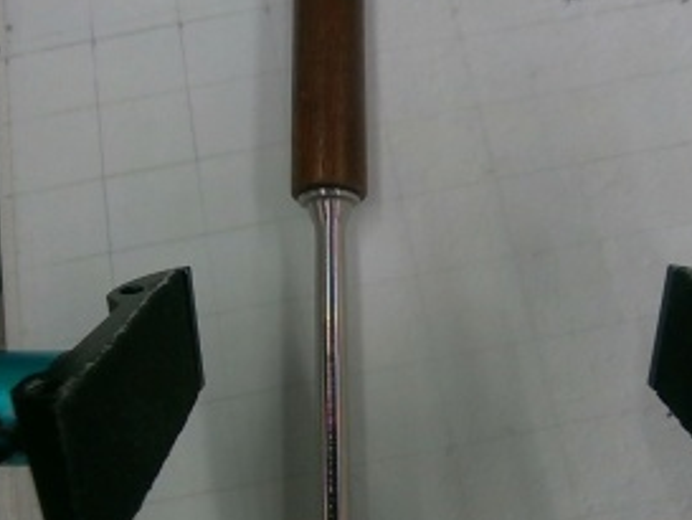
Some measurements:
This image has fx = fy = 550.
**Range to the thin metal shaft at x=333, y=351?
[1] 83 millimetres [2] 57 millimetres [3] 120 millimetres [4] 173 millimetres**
[3] 120 millimetres

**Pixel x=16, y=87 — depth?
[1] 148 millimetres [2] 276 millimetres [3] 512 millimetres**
[1] 148 millimetres

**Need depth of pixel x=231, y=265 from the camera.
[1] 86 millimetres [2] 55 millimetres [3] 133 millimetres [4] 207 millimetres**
[3] 133 millimetres

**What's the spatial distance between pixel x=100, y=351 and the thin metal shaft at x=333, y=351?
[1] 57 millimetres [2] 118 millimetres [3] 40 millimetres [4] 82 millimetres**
[1] 57 millimetres

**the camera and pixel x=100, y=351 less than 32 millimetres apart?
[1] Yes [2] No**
[2] No

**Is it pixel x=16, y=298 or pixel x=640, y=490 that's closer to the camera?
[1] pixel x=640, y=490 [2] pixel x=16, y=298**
[1] pixel x=640, y=490

